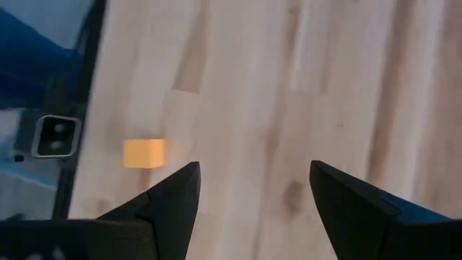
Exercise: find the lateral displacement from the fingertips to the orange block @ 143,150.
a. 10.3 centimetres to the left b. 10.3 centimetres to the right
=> a
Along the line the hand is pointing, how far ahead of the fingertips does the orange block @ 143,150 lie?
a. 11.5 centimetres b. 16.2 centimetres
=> a
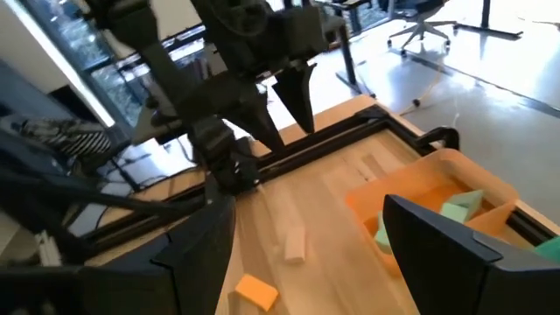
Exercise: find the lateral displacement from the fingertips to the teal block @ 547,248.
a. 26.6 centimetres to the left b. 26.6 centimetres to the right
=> b
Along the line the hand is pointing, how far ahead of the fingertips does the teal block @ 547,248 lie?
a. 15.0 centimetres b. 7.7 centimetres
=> a
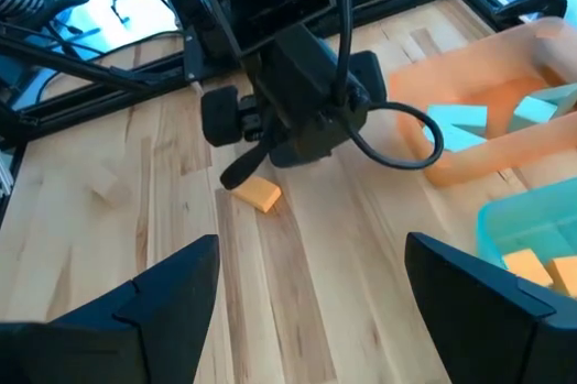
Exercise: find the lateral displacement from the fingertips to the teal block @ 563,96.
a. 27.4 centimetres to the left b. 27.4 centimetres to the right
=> b
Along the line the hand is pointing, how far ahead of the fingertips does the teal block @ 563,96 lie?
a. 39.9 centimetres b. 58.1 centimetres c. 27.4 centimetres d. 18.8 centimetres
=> c
